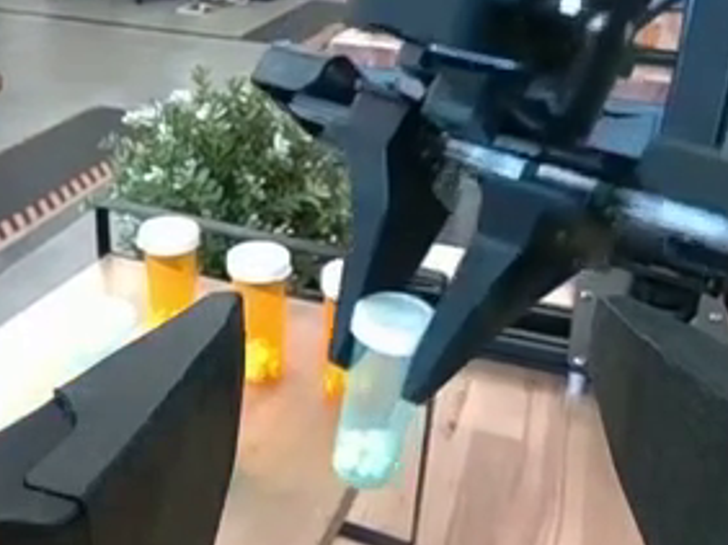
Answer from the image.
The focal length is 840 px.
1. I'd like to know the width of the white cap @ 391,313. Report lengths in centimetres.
About 2.2 cm across.
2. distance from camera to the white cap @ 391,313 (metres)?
It's roughly 0.248 m from the lens.
